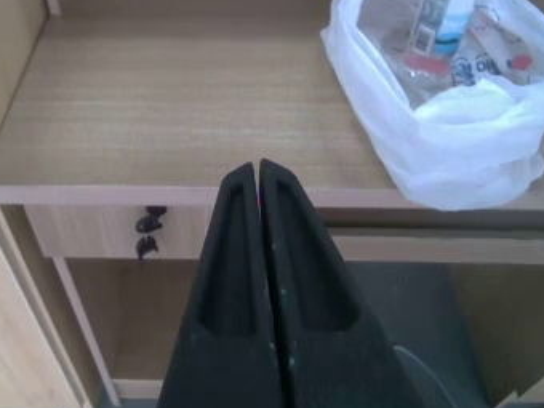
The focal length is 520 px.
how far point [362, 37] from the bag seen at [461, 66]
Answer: About 14.5 cm.
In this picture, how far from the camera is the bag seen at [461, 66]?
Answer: About 57.1 cm.
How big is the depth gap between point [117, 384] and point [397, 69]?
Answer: About 30.1 cm.
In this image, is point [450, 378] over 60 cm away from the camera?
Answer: Yes.
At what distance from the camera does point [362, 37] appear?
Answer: About 48.4 cm.
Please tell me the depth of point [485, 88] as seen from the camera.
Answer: About 45.7 cm.
